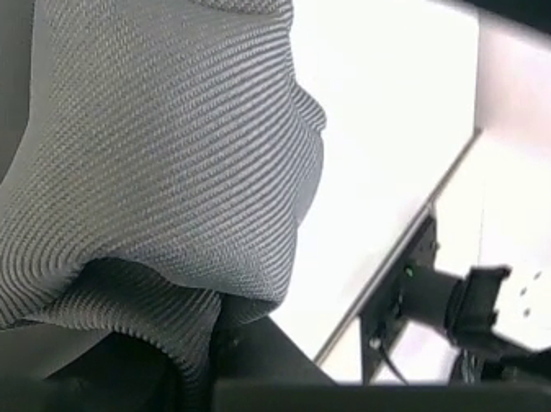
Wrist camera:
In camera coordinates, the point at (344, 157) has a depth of 54cm.
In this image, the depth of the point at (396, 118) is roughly 62cm.
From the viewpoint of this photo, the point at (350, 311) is 62cm away.
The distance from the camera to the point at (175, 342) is 9cm.
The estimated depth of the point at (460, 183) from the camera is 84cm.
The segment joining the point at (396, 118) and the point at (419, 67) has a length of 6cm.
